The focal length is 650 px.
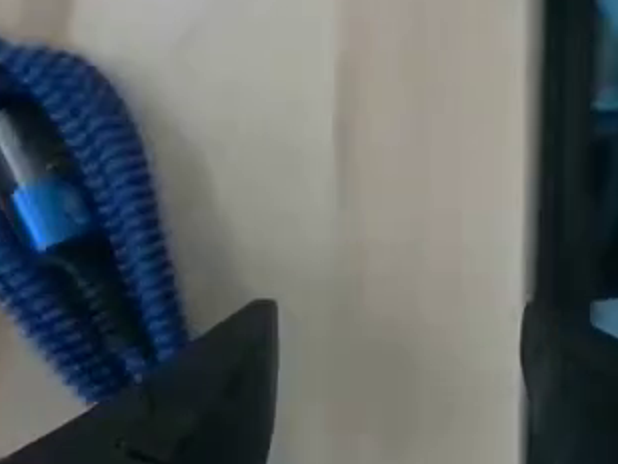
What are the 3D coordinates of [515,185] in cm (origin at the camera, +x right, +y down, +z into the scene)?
(4.9, -1.1, 15.1)

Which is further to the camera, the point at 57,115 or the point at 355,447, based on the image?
the point at 355,447

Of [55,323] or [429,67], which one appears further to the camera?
[429,67]

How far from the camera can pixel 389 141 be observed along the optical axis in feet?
0.455

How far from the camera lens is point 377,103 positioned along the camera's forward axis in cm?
13.7

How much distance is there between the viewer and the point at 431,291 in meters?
0.144

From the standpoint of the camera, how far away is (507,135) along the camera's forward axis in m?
0.150

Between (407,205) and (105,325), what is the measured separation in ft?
0.220

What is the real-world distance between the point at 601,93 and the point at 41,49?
127mm

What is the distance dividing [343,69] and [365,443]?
8.0 cm

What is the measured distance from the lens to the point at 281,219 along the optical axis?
13.0cm

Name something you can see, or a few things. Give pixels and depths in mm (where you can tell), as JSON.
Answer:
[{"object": "black frame rail", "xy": [557, 97], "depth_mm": 155}, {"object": "USB cable", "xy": [47, 229]}]

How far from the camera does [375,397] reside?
0.459ft

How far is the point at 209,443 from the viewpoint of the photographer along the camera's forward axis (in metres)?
0.070

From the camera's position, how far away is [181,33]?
12.2 centimetres

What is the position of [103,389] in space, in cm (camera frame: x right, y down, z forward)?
(-3.5, 2.7, 11.2)

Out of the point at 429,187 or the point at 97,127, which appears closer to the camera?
the point at 97,127

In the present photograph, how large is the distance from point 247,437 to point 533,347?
0.042 metres
